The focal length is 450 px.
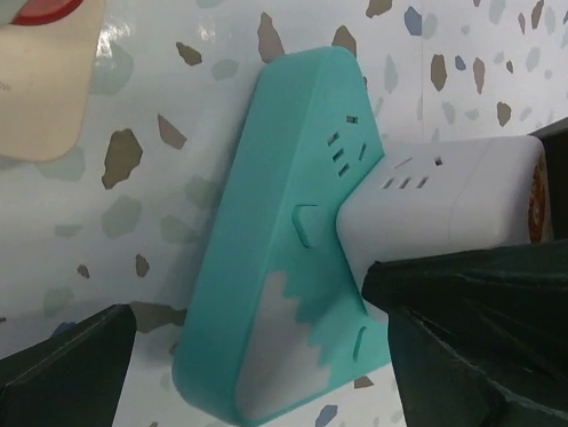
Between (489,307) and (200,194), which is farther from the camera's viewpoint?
(200,194)

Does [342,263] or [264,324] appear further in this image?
[342,263]

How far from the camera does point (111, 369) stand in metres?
0.126

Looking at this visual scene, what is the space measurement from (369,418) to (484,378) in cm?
20.2

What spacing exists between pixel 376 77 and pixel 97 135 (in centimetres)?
13.3

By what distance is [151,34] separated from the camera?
15.0 centimetres

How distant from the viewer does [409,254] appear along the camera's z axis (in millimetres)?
142

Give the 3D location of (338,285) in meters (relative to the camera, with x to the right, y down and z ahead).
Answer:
(0.020, 0.027, 0.165)

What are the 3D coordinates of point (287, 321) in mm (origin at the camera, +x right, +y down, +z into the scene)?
(1, 36, 147)

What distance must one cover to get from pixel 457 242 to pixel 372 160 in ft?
0.190

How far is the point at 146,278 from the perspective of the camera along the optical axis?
0.534 ft

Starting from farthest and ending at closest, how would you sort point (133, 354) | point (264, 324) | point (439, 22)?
point (439, 22)
point (133, 354)
point (264, 324)

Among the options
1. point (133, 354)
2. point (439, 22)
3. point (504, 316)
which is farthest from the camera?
point (439, 22)

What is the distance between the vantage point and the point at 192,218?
170mm

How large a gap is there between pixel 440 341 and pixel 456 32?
20.3 centimetres

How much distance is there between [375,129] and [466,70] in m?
0.119

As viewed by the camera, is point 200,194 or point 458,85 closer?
point 200,194

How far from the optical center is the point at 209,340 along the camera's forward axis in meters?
0.141

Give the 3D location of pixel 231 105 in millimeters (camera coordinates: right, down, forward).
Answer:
(-20, -41, 173)

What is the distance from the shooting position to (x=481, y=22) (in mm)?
262

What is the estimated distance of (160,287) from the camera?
166 mm

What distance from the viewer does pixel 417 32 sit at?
0.230 metres

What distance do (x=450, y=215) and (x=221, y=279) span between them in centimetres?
7.5
